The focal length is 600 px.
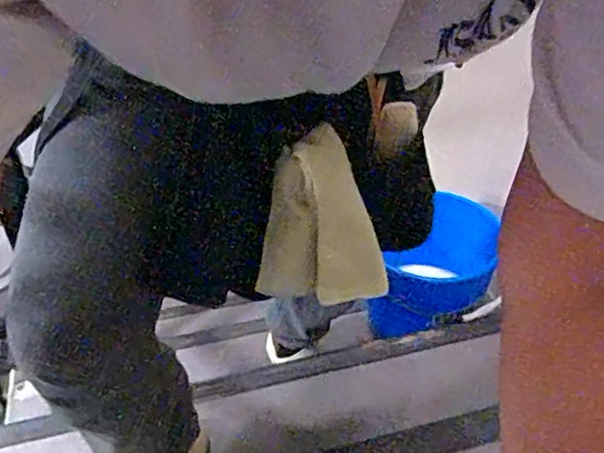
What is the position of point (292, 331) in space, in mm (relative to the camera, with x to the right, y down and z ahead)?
(-16, 179, 1013)

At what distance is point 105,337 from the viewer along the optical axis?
0.530m

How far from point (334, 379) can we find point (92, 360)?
451 millimetres

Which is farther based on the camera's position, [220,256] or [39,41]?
[220,256]

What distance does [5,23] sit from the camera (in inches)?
8.00

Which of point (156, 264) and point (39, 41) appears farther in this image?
point (156, 264)

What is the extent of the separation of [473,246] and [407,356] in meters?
0.231

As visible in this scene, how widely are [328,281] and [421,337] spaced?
1.407 feet

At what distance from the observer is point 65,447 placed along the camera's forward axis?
0.810 metres

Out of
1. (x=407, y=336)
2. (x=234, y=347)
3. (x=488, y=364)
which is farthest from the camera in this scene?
(x=234, y=347)

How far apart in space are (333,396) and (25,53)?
2.447 ft

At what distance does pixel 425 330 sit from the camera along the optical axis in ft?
3.085

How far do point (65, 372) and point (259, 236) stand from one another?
203mm

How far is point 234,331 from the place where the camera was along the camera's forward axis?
1.136 m

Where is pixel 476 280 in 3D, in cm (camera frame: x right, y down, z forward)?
(28.5, 8.8, 96.5)

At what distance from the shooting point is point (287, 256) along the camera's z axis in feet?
1.832

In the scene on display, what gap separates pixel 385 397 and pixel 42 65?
744 millimetres

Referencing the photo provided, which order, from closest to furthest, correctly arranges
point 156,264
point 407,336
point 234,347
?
point 156,264 < point 407,336 < point 234,347

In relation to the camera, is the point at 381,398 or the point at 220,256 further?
the point at 381,398

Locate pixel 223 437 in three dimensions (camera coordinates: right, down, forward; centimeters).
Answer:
(-10.9, 29.4, 83.1)

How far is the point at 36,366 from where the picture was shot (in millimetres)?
503

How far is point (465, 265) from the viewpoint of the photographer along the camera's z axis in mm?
990

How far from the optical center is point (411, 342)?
3.052 feet
